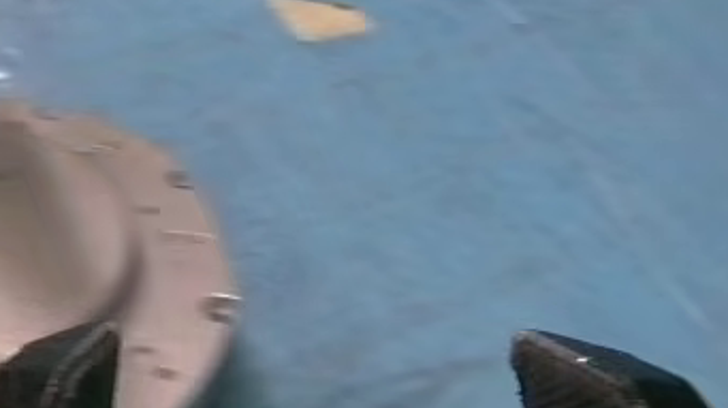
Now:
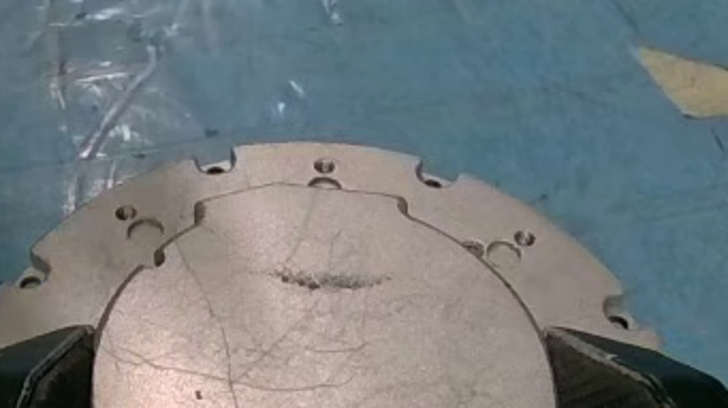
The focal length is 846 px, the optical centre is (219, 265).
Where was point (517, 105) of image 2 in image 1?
[179, 47]
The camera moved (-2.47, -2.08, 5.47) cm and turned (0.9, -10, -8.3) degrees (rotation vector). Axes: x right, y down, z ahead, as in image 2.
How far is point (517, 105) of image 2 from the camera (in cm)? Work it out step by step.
Match in image 1: (179, 47)
Lens distortion: small
Corrected for the turn = (179, 47) rotated by (-0.9, 10, 8.3) degrees = (358, 66)
Disparity in x = 358 − 517 = -159 px
Pixels from centre = 358 − 219 = 139 px
Depth = (focal length × move right − pixels from centre × move ahead) ÷ disparity = (846 × (-2.47) − 139 × 5.47) ÷ (-159) = (-2089.62 − 760.33) ÷ (-159) = -2849.95 ÷ (-159) = 17.9 cm
